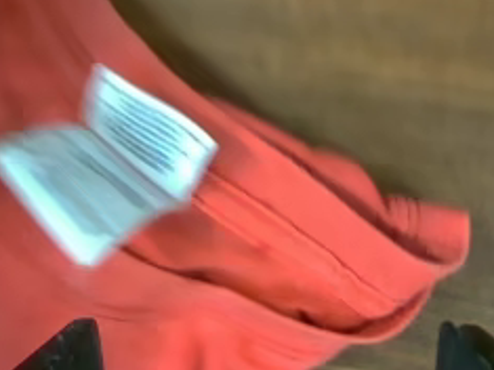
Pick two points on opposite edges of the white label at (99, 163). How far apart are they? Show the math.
Physical size ≈ 5.1 cm
Endpoints: (31, 212), (176, 110)
Size in the image = sqrt((176 - 31)^2 + (212 - 110)^2) = 177 px
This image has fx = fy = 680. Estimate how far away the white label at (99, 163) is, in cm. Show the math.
Depth = focal length * physical size / size in the image = 680 * 5.1 / 177 = 19.6 cm
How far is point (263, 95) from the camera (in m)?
0.216
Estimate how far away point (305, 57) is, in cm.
21.7
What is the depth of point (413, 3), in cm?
21.7
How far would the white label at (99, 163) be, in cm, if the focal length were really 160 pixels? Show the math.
Depth = focal length * physical size / size in the image = 160 * 5.1 / 177 = 4.6 cm
